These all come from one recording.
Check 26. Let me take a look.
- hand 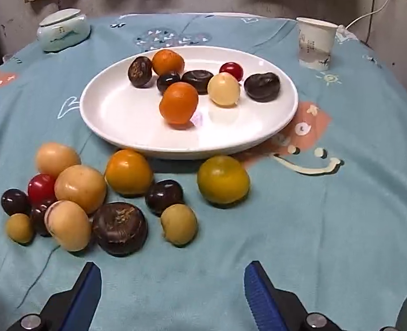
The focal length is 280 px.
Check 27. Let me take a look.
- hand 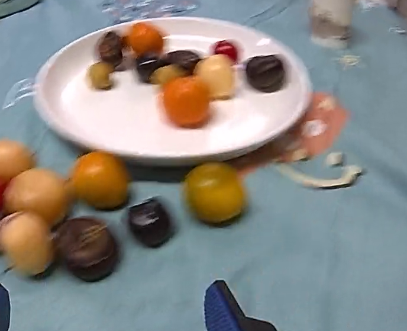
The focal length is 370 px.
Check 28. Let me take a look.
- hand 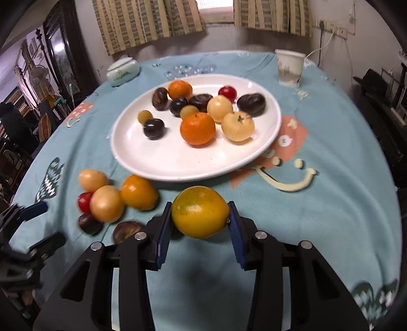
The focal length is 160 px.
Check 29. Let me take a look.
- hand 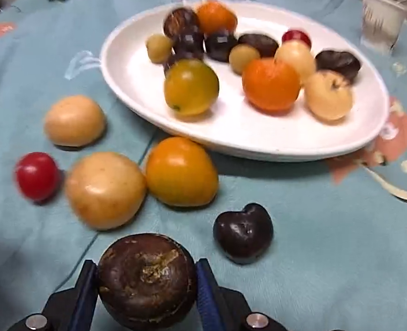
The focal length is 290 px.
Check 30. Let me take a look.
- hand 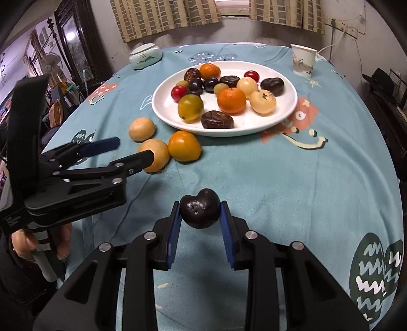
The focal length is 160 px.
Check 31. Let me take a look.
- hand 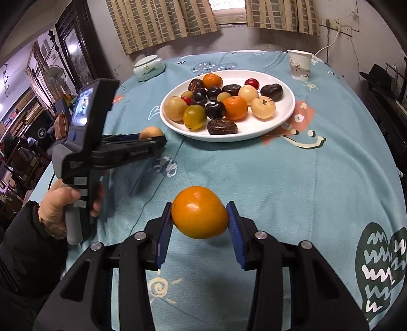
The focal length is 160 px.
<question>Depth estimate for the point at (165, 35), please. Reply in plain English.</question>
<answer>It's about 82.2 cm away.</answer>
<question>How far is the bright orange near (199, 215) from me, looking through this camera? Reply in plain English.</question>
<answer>Approximately 9.5 cm.</answer>
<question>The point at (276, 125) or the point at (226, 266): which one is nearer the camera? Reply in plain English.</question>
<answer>Pretty sure it's the point at (226, 266).</answer>
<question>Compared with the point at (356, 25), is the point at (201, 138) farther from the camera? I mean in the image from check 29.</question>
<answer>nope</answer>
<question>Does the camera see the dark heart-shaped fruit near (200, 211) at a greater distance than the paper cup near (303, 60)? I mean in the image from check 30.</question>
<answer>nope</answer>
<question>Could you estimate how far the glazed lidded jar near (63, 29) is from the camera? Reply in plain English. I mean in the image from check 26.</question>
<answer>About 52.8 cm.</answer>
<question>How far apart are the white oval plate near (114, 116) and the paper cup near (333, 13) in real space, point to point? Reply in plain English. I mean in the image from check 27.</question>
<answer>About 31.2 cm apart.</answer>
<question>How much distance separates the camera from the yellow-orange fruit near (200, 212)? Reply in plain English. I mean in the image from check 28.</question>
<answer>9.7 cm, roughly.</answer>
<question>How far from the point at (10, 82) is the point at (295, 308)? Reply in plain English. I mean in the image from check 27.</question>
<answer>It's about 37.8 cm.</answer>
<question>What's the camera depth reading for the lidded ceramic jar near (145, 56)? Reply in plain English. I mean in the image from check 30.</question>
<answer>Roughly 45.8 cm from the viewpoint.</answer>
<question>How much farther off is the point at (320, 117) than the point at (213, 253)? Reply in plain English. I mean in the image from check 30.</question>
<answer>I'd say 5.0 cm.</answer>
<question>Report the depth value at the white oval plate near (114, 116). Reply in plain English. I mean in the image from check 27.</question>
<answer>32.3 cm from the camera.</answer>
